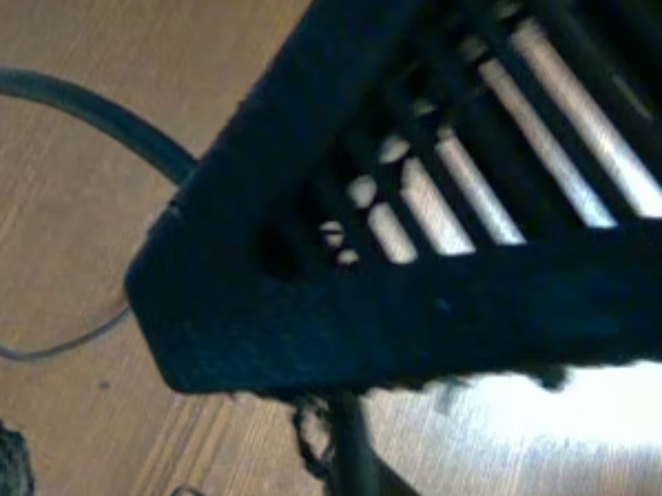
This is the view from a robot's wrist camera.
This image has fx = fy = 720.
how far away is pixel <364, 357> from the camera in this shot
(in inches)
2.5 inches
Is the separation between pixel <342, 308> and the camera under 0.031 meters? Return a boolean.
False
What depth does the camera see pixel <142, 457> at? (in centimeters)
41.7 centimeters
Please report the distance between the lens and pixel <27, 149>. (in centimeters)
46.3 centimeters
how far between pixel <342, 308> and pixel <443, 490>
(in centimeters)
42.1 centimeters
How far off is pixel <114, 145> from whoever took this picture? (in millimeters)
479 millimeters
